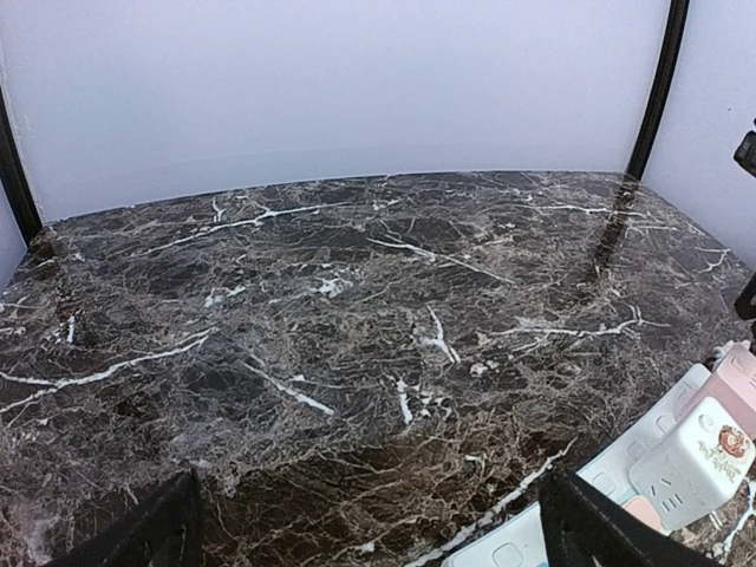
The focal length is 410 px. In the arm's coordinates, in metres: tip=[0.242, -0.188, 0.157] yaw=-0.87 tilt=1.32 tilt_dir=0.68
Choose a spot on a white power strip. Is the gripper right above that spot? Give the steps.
White power strip: pixel (515, 543)
Where the gripper would land: below the image
Error right in the image ≈ 0.087 m
Error up in the image ≈ 0.016 m
Image right, in the arm's axes = (cos(yaw), sin(yaw)) = (cos(-0.87), sin(-0.87)) = (0.645, -0.764)
Image up, in the arm's axes = (-sin(yaw), cos(yaw)) = (0.764, 0.645)
Move = error right · image right + error up · image up = 0.087 · (0.645, -0.764) + 0.016 · (0.764, 0.645) = (0.068, -0.056) m
Target = tip + move = (0.242, -0.188) + (0.068, -0.056) = (0.310, -0.244) m
Length of the move = √(0.068² + (-0.056)²) = 0.088 m
Lined up (within 0.02 m)? 0.088 ≥ 0.02, so no
